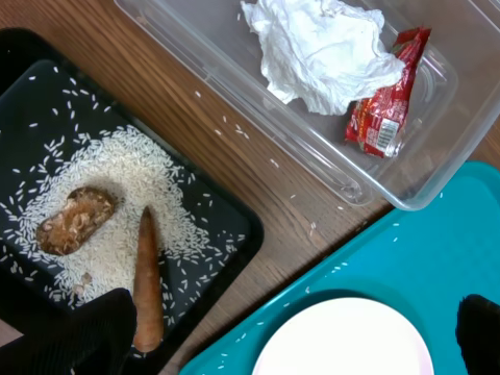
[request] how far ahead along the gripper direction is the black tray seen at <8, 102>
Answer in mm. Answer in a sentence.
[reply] Along the tool axis, the black tray seen at <8, 102> sits beyond the tool tip by 223 mm.
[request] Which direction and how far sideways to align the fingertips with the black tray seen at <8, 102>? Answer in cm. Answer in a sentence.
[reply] The left-right offset of the black tray seen at <8, 102> with respect to the end effector is 25.2 cm to the left.
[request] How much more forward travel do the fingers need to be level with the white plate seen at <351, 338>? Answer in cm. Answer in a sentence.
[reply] The approach depth from the fingertips to the white plate seen at <351, 338> is about 16.8 cm.
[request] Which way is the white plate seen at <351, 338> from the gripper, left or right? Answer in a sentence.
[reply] Relative to my fingers, the white plate seen at <351, 338> is on my right.
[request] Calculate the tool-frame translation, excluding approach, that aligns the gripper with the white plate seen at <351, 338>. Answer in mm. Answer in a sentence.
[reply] The in-plane displacement from the gripper axis to the white plate seen at <351, 338> amounts to 54 mm to the right and 213 mm down.
